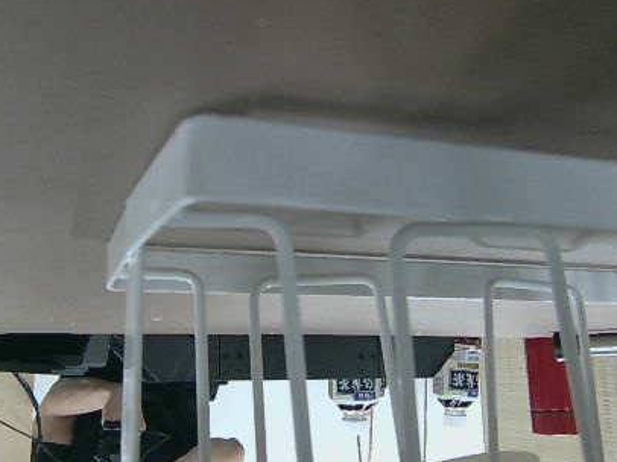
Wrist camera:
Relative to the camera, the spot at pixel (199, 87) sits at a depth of 107 mm.
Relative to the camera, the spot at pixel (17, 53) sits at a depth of 95 mm.
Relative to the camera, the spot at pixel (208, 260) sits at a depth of 242 mm.
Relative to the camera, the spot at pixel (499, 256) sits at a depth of 262 mm.
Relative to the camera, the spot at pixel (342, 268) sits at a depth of 259 mm.
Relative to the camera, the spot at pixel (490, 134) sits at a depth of 131 mm.
